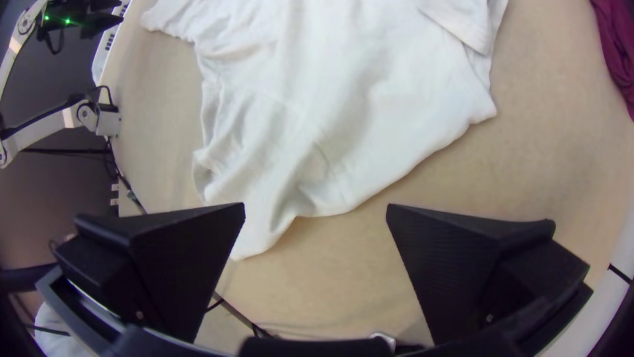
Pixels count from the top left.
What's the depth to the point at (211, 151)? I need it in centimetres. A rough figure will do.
That's 22 cm.

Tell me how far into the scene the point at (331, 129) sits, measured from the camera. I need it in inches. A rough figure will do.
I'd estimate 8 in.

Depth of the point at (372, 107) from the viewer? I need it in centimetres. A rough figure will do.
Close to 18 cm.

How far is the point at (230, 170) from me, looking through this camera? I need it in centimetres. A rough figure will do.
It's about 23 cm away.

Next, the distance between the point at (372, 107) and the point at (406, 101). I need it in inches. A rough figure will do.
Looks like 1 in.

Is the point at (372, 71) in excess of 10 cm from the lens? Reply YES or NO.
YES

